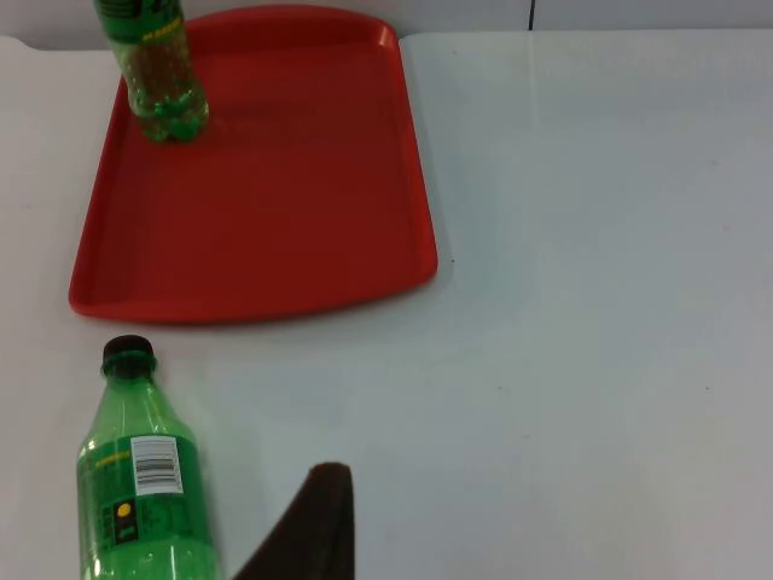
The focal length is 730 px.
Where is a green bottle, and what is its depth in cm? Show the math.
Position in the image: (158, 73)
Edge pixels: (124, 75), (190, 57)
Span in the image = √((190 − 124)² + (75 − 57)²) = 68 px
Actual span ≈ 5.4 cm
Distance from the camera = focal length × actual span / span in the image = 730 × 5.4 / 68 = 58.0 cm
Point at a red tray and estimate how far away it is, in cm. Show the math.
Position in the image: (279, 206)
Edge pixels: (93, 190), (414, 138)
Span in the image = √((414 − 93)² + (190 − 138)²) = 325 px
Actual span ≈ 26.0 cm
Distance from the camera = focal length × actual span / span in the image = 730 × 26.0 / 325 = 58.4 cm
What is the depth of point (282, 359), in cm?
48.3
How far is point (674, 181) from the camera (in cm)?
57.6
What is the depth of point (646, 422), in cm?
44.0
